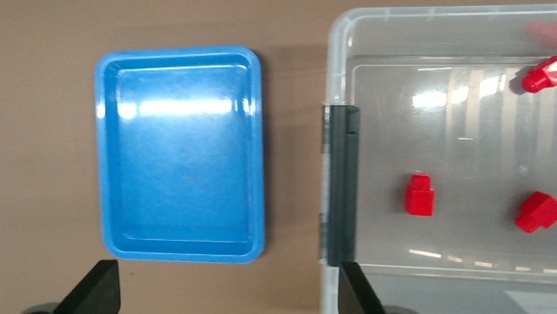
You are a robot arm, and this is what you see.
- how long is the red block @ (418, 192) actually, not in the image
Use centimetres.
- 5.9 cm
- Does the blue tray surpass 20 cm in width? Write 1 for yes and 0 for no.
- 1
